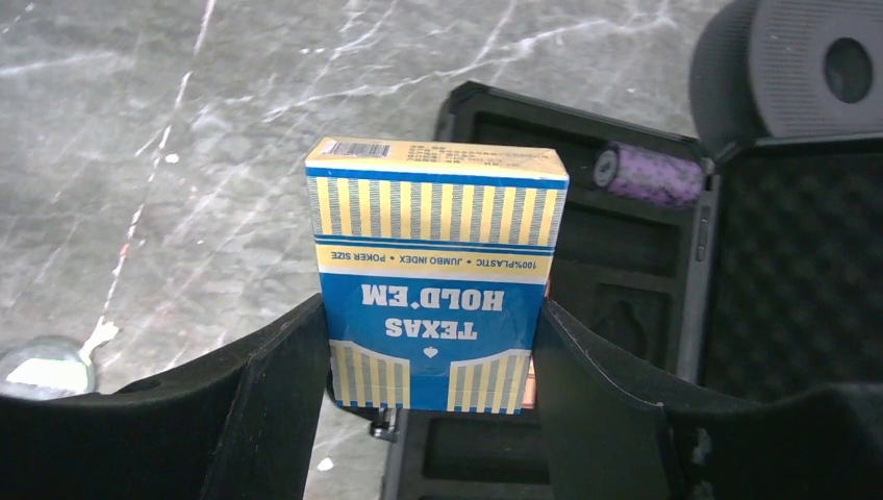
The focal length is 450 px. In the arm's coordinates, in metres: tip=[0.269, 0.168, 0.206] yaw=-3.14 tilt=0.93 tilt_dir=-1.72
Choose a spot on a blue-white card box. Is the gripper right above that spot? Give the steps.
Blue-white card box: pixel (434, 270)
Where the gripper would land: (432, 304)
Error right in the image ≈ -0.004 m
Error up in the image ≈ 0.011 m
Image right, in the arm's axes = (cos(yaw), sin(yaw)) = (cos(-3.14), sin(-3.14)) = (-1.000, -0.002)
Image up, in the arm's axes = (-sin(yaw), cos(yaw)) = (0.002, -1.000)
Move = error right × image right + error up × image up = -0.004 × (-1.000, -0.002) + 0.011 × (0.002, -1.000) = (0.004, -0.011) m
Target = tip + move = (0.269, 0.168) + (0.004, -0.011) = (0.273, 0.157) m
Length of the move = √(0.004² + (-0.011)²) = 0.012 m
Lined up (within 0.02 m)? 0.012 < 0.02, so yes
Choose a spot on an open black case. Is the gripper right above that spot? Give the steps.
Open black case: pixel (624, 270)
Where the gripper would land: (432, 304)
Error right in the image ≈ 0.179 m
Error up in the image ≈ 0.012 m
Image right, in the arm's axes = (cos(yaw), sin(yaw)) = (cos(-3.14), sin(-3.14)) = (-1.000, -0.002)
Image up, in the arm's axes = (-sin(yaw), cos(yaw)) = (0.002, -1.000)
Move = error right × image right + error up × image up = 0.179 × (-1.000, -0.002) + 0.012 × (0.002, -1.000) = (-0.179, -0.012) m
Target = tip + move = (0.269, 0.168) + (-0.179, -0.012) = (0.090, 0.156) m
Length of the move = √((-0.179)² + (-0.012)²) = 0.179 m
Lined up (within 0.02 m)? 0.179 ≥ 0.02, so no
